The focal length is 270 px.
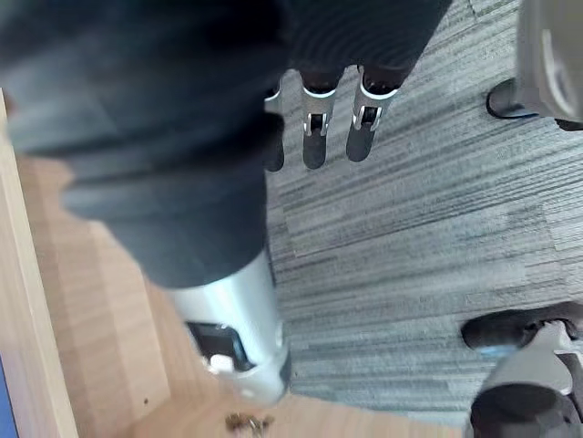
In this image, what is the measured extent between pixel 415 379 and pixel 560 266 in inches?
13.08

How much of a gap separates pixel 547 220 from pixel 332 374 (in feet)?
1.72

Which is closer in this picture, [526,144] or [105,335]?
[526,144]

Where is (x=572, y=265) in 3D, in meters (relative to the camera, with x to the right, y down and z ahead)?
(0.475, 0.058, 0.443)

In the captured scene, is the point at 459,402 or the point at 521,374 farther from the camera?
the point at 459,402

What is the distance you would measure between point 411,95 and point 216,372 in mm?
611

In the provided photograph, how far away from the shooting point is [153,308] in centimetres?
80.8

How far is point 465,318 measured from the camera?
1.714ft

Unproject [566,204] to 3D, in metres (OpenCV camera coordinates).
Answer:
(0.459, -0.040, 0.439)

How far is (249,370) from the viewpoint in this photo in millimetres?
59

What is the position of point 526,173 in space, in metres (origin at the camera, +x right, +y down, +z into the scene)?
(0.410, -0.093, 0.460)

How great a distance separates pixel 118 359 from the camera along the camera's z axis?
70.5cm

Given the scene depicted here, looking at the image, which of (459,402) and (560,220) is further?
(459,402)

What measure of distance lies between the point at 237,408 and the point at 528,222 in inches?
26.98

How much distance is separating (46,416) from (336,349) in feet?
1.72

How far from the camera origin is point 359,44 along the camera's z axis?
5.8 cm

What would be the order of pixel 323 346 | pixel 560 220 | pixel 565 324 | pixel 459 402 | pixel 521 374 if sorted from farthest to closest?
pixel 323 346 > pixel 459 402 > pixel 560 220 > pixel 565 324 > pixel 521 374

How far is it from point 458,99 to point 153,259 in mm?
612

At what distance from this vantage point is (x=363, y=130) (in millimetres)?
157

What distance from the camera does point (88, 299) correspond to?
68.8cm

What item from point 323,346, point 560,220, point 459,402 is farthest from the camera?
point 323,346

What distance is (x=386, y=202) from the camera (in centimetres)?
56.9

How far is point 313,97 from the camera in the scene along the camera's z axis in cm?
14.2
